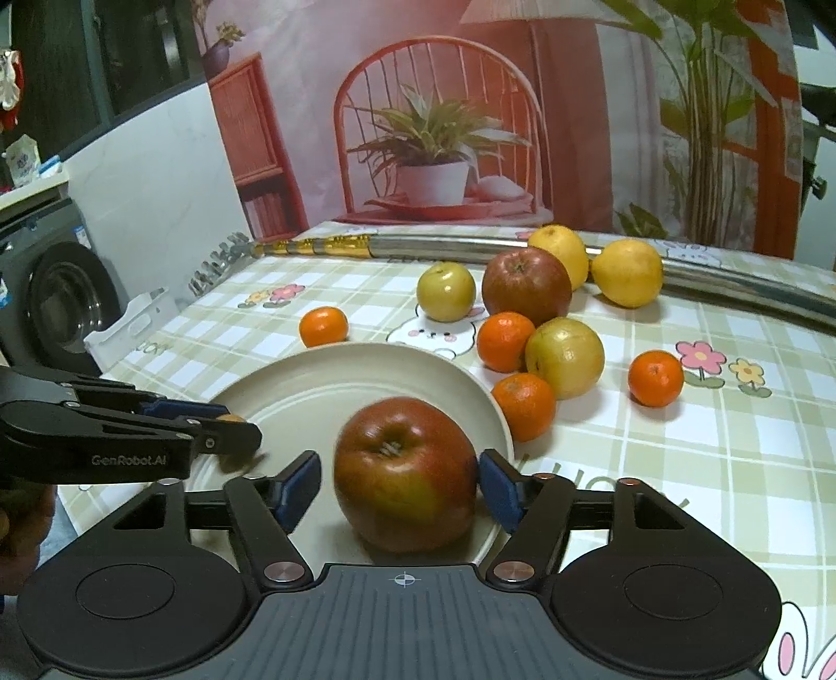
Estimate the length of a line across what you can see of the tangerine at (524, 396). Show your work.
True span ≈ 3.5 cm
Edge pixels: (514, 374), (542, 434)
Span in pixels = √((542 - 514)² + (434 - 374)²) = 66 px
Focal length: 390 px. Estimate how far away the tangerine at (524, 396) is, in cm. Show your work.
Depth = focal length × true span / span in pixels = 390 × 3.5 / 66 = 20.7 cm
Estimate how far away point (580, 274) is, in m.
0.291
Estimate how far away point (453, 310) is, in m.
0.300
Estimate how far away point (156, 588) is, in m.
0.044
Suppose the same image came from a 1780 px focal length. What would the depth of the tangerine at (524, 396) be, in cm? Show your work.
Depth = focal length × true span / span in pixels = 1780 × 3.5 / 66 = 94.4 cm
